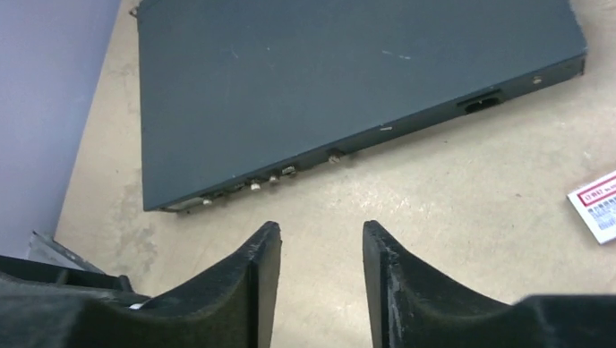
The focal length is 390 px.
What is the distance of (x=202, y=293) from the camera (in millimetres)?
79

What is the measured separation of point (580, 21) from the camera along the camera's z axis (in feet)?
0.927

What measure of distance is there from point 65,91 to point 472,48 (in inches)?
24.81

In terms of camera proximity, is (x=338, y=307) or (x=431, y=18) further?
(x=338, y=307)

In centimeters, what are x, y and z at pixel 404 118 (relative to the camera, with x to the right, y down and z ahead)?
(7.5, -4.3, 30.1)

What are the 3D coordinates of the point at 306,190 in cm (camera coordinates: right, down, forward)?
(-0.1, 1.7, 38.8)

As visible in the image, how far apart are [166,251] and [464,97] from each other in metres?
0.386

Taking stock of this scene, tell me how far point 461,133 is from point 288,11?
203 millimetres

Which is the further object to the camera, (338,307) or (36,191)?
(36,191)

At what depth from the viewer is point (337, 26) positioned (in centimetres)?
34.9

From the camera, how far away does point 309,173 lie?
15.35 inches

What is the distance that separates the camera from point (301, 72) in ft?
1.187

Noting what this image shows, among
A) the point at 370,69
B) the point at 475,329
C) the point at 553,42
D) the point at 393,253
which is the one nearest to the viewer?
the point at 475,329

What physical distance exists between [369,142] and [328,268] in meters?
0.122

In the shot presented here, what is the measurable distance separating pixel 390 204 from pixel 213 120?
204 mm

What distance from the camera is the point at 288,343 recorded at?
1.207 feet

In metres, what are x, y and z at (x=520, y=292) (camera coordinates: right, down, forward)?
(0.155, 0.086, 0.272)

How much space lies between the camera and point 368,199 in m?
0.350

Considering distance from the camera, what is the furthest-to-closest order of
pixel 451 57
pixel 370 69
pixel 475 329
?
pixel 370 69, pixel 451 57, pixel 475 329

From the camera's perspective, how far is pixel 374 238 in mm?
119

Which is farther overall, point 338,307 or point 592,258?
point 338,307

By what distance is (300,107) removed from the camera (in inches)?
13.95

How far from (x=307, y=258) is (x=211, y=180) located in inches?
4.94
